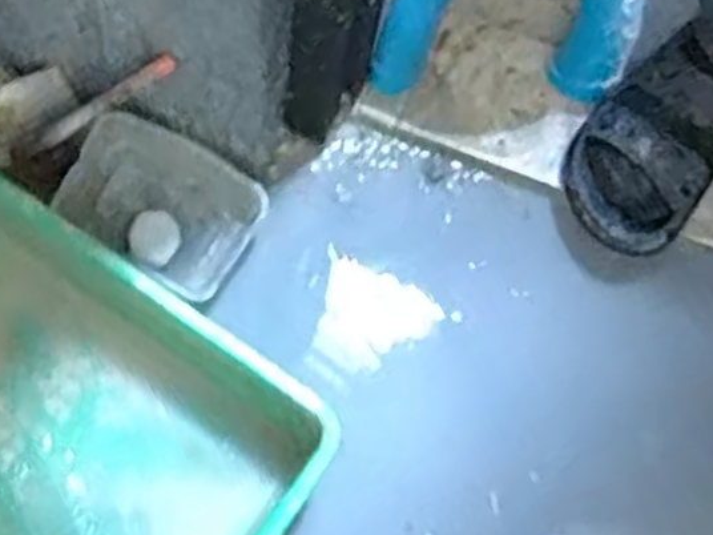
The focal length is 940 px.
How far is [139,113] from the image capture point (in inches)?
31.73

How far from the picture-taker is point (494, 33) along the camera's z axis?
919 mm

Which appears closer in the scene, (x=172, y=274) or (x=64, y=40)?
(x=64, y=40)

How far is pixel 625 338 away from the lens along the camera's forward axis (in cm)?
92.2

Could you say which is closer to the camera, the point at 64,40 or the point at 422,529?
the point at 64,40

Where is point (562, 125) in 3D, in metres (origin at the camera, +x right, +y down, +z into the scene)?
(0.188, -0.132, 0.898)

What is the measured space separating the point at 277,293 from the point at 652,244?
1.089 ft

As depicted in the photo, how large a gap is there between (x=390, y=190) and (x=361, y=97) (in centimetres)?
9.2

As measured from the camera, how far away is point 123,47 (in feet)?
2.382

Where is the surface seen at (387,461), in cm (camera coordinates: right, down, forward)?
(2.6, 17.4, 86.2)

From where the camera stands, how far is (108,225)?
2.737 feet

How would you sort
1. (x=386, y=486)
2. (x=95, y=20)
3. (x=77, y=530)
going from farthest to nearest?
(x=386, y=486) > (x=77, y=530) > (x=95, y=20)

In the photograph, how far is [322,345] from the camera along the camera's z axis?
34.71 inches

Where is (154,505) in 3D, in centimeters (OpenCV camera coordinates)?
(-17.3, 20.4, 79.7)

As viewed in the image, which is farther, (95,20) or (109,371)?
(109,371)

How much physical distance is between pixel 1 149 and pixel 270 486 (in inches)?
15.81

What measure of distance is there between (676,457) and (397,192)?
1.156ft

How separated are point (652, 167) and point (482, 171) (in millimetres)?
147

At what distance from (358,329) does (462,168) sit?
0.181 meters

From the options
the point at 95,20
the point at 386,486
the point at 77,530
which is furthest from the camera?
the point at 386,486

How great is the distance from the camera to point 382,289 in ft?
2.927

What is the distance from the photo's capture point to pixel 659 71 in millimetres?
851

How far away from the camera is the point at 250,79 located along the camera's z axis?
0.705 metres
